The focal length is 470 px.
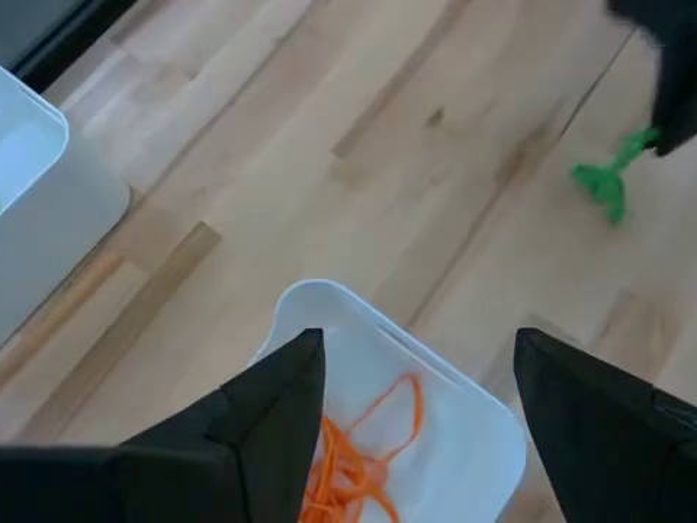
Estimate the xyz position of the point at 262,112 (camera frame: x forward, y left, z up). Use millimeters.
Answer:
(365, 66, 114)

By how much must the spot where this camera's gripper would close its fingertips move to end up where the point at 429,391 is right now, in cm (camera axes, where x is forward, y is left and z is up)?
(17.9, -3.3, -6.0)

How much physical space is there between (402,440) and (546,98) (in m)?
0.263

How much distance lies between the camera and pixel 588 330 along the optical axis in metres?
0.288

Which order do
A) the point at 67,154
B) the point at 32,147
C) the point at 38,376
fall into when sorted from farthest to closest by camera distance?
1. the point at 32,147
2. the point at 38,376
3. the point at 67,154

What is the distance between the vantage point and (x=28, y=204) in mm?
276

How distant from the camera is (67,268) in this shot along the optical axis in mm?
338

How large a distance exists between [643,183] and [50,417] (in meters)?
0.428

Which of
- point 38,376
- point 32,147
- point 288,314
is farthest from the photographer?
point 32,147

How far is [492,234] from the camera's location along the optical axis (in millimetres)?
314

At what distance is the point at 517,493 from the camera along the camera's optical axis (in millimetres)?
266

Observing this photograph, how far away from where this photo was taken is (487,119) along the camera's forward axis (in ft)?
1.116

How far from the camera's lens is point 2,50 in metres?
0.403

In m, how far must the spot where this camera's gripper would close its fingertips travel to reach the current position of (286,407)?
0.042

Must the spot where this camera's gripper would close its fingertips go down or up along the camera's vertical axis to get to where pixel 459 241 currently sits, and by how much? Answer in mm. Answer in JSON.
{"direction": "up", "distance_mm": 33}

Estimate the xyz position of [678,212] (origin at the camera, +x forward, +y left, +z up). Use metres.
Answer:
(0.302, -0.224, 0.033)

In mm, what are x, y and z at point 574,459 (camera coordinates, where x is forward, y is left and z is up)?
(77, -39, -34)

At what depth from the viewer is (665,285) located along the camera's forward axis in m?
0.289

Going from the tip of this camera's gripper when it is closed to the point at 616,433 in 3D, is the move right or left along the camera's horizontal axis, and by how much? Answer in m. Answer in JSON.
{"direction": "right", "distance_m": 0.022}

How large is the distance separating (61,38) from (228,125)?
161 millimetres

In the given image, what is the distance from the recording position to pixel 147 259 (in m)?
0.340

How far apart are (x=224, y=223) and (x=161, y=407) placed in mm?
130

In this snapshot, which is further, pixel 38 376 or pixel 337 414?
pixel 38 376

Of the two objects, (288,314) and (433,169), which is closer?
(288,314)

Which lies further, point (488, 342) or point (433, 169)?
point (433, 169)

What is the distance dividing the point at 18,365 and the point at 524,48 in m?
0.430

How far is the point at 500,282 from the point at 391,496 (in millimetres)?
148
